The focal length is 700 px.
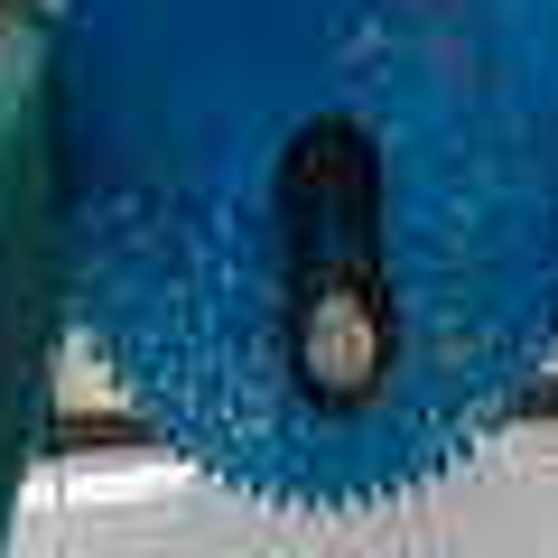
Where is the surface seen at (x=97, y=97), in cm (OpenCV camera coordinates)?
(-2.7, -2.7, 10.1)

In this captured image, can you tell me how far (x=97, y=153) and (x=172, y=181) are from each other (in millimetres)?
12

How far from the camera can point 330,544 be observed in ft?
1.183

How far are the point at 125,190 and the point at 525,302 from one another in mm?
67

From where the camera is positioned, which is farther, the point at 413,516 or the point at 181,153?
the point at 413,516

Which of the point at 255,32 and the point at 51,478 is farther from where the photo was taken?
the point at 51,478

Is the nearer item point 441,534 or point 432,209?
point 432,209

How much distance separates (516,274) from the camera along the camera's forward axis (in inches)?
4.39

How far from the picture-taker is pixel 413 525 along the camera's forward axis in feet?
1.172

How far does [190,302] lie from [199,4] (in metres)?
0.046

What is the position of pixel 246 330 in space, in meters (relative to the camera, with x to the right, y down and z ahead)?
(-0.005, 0.008, 0.115)

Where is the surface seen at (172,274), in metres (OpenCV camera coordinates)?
(-0.017, -0.001, 0.112)

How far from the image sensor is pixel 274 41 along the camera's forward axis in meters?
0.098

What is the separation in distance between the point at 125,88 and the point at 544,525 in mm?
351

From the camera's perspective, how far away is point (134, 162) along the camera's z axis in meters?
0.105

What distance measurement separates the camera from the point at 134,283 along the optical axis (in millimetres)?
112

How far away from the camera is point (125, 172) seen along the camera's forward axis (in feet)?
0.346

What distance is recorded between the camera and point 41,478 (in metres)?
0.353

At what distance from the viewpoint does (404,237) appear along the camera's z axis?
10.9cm
